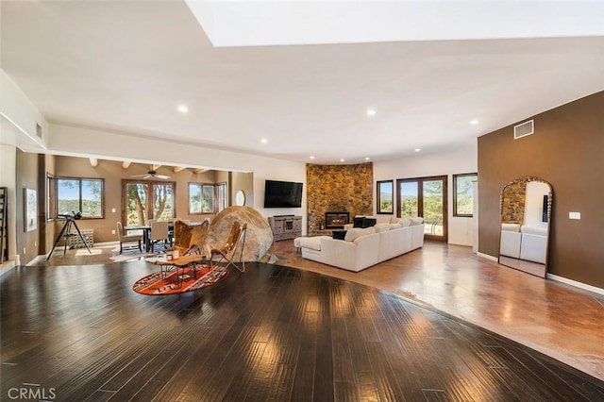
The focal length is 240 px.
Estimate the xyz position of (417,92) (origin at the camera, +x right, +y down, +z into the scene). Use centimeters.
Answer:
(167, -156, 351)

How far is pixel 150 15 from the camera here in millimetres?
2010

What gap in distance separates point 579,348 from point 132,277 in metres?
5.96

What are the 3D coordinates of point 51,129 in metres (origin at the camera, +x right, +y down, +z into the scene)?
(-5.05, -1.43, 4.89)

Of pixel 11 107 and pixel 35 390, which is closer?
pixel 35 390

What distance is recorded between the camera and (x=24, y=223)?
514 cm

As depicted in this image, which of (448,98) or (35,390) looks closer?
(35,390)

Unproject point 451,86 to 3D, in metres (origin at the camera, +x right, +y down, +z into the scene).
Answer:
(2.05, -1.57, 3.32)

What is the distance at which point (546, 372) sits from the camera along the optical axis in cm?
192

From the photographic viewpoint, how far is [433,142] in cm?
659

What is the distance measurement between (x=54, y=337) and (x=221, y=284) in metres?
1.93

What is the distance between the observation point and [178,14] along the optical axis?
6.57 ft

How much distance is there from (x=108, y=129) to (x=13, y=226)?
2571 millimetres

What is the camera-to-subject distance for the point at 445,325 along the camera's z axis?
2.58 metres

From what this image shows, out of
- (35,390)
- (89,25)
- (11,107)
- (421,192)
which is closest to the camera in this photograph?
(35,390)

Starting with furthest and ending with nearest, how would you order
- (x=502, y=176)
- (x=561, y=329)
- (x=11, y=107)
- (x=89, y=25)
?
(x=502, y=176), (x=11, y=107), (x=561, y=329), (x=89, y=25)

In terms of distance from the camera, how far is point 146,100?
377cm

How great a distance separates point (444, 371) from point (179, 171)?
10908 millimetres

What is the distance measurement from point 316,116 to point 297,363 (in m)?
3.90

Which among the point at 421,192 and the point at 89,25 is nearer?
the point at 89,25

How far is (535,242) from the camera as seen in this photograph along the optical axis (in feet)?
15.7

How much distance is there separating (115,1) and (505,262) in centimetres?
743

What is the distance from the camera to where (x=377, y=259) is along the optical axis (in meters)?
5.52
